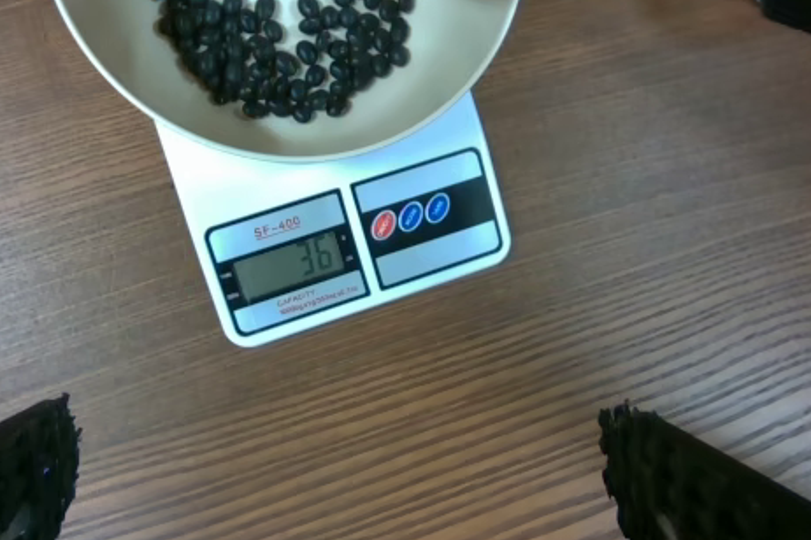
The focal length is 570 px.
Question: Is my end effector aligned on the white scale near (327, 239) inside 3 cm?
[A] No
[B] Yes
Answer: A

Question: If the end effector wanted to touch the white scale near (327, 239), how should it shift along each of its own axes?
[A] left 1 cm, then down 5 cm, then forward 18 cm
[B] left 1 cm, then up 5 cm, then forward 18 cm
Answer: A

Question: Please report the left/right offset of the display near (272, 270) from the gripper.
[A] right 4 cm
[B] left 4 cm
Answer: B

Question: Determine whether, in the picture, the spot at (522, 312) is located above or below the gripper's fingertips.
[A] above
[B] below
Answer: A

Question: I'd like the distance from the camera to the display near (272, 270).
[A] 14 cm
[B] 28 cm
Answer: B

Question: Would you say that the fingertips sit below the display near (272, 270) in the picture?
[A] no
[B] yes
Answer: B

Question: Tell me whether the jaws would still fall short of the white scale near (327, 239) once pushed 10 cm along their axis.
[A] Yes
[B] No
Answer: A

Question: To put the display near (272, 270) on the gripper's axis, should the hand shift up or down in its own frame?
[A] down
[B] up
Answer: A

